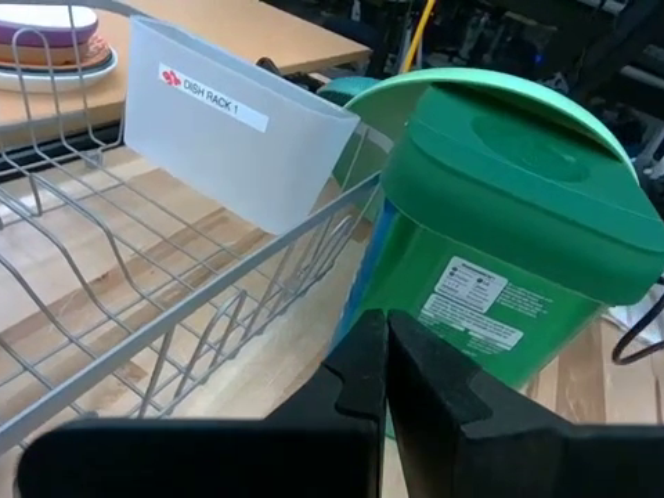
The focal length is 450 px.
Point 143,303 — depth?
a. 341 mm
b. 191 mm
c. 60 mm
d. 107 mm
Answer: a
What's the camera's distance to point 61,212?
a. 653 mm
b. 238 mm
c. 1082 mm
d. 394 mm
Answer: d
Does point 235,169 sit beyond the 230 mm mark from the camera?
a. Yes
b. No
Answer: a
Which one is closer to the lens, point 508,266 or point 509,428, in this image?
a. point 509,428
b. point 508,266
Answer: a
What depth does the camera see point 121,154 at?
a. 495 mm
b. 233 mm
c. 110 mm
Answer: a
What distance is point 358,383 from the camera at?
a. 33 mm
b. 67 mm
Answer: b
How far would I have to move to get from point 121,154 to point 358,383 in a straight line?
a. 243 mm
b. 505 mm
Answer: b
